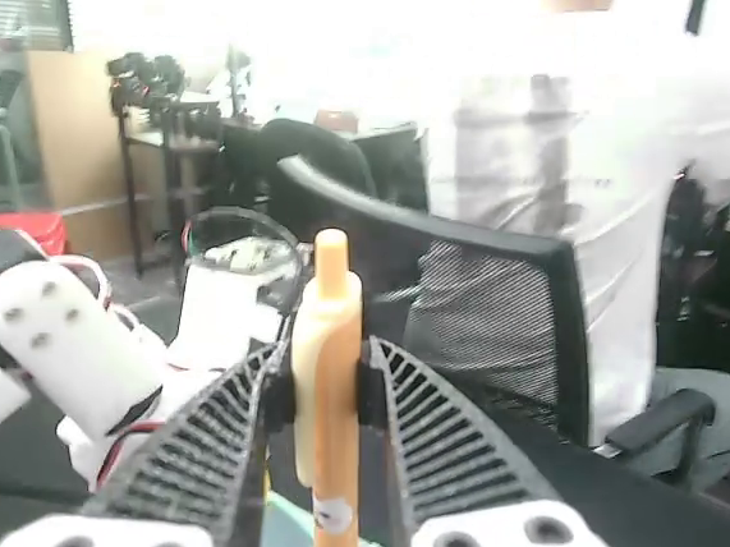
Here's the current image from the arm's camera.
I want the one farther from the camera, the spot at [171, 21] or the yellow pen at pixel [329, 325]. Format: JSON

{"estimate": "spot at [171, 21]"}

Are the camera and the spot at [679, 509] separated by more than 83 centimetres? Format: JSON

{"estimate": false}

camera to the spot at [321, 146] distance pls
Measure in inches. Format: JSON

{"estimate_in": 47.9}

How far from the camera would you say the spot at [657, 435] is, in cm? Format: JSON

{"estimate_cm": 68.8}

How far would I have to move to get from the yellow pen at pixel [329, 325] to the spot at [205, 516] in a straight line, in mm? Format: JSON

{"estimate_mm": 47}

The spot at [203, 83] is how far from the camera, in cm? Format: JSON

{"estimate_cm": 242.0}

